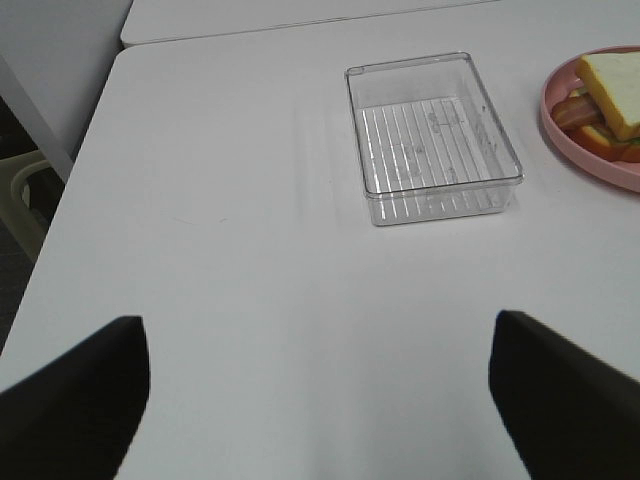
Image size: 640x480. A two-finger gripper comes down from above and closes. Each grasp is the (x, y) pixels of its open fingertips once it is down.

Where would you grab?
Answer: [[456, 119], [506, 121]]

